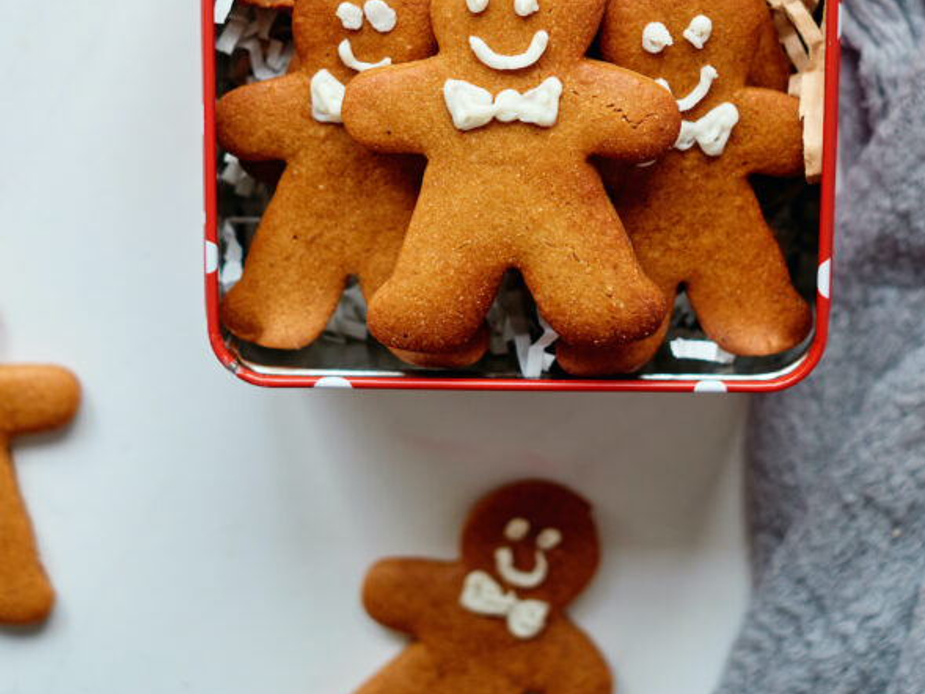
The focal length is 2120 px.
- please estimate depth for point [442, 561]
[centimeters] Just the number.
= 57.1
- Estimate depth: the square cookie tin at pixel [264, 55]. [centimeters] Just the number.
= 52.3
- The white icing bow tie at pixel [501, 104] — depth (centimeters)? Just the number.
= 47.5
